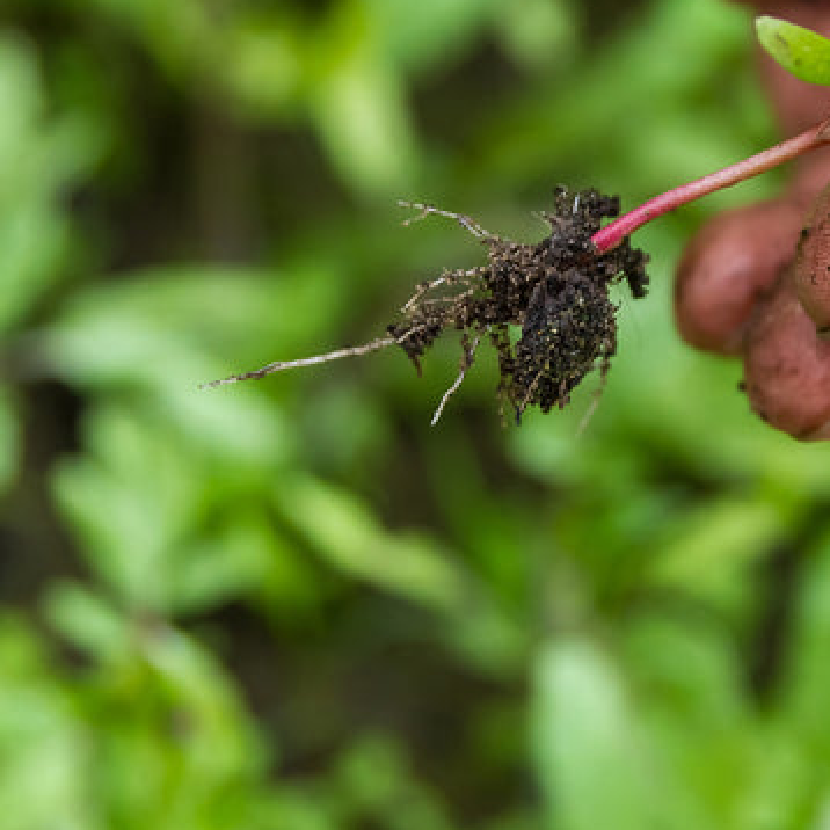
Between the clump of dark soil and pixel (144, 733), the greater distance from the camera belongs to pixel (144, 733).
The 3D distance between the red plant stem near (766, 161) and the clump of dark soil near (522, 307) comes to 0.02 m.
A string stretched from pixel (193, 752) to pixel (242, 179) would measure 0.11 m.
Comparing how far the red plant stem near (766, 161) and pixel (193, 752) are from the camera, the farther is pixel (193, 752).
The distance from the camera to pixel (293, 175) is 0.34 m.
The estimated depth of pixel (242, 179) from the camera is 0.33 m.
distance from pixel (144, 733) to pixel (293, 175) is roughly 0.12 m
